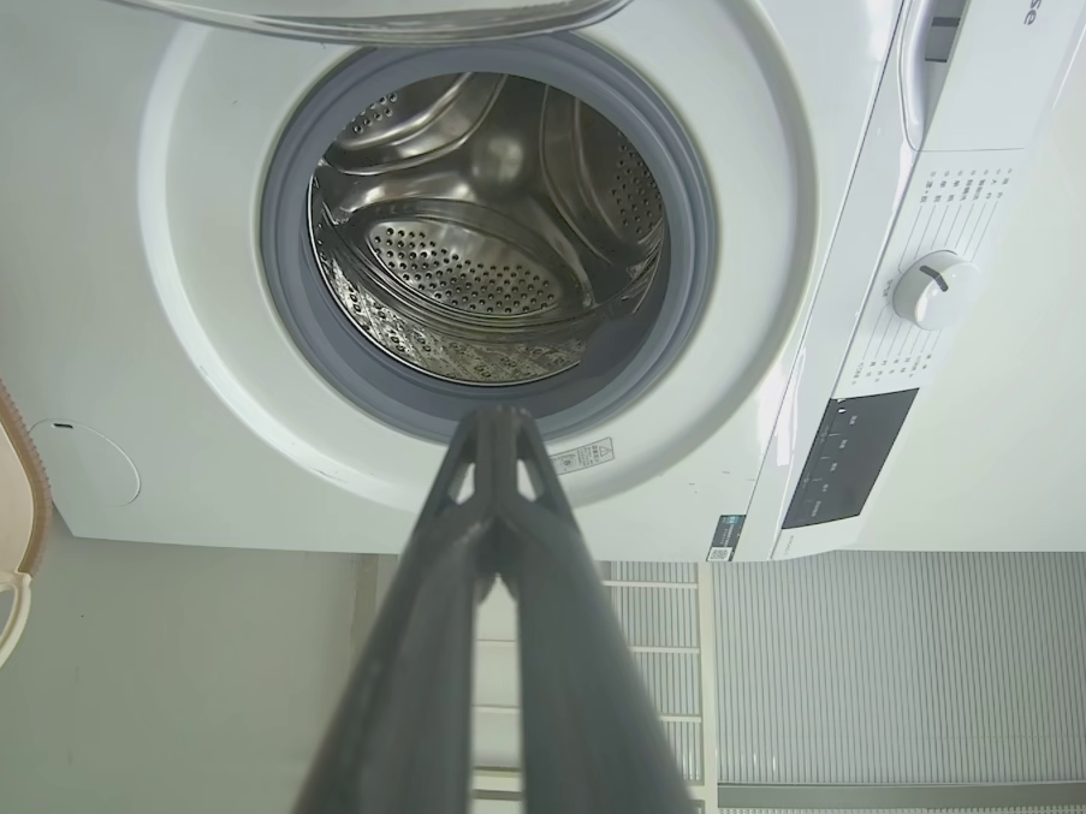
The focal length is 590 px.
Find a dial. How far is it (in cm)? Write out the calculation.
Position in the image: (939, 285)
Edge pixels: (914, 324), (959, 257)
Apparent size = sqrt((959 - 914)^2 + (324 - 257)^2) = 81 px
Real size: about 5.6 cm
Distance = focal length * real size / apparent size = 590 * 5.6 / 81 = 40.8 cm
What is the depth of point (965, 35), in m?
0.34
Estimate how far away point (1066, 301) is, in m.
0.47
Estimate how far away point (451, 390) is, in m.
0.56
